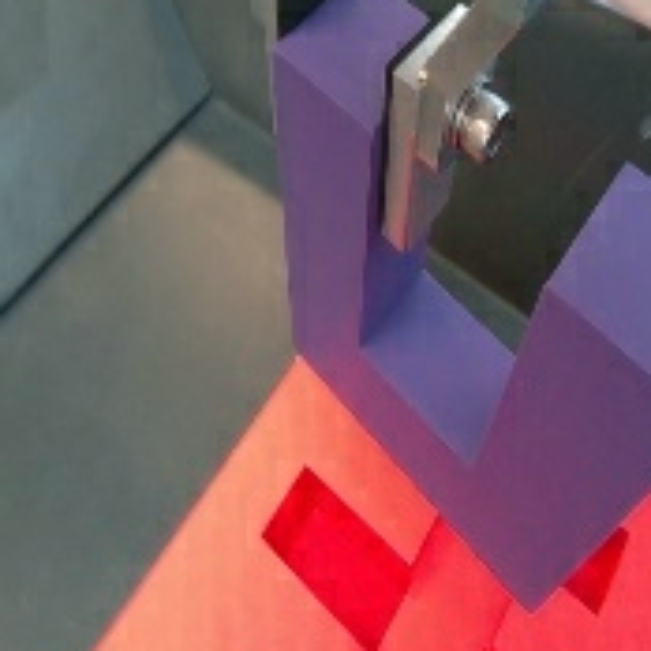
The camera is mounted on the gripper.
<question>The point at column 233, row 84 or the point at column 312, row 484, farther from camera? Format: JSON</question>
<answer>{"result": "point at column 233, row 84"}</answer>
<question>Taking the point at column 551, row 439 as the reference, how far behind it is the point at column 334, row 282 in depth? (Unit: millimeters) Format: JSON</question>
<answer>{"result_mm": 39}</answer>
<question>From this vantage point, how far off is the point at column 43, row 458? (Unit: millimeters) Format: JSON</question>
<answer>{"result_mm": 363}</answer>
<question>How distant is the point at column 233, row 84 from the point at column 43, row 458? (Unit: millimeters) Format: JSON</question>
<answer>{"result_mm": 255}</answer>
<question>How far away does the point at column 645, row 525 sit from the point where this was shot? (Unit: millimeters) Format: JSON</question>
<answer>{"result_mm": 265}</answer>
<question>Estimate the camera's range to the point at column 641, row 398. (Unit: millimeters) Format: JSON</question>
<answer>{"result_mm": 103}</answer>
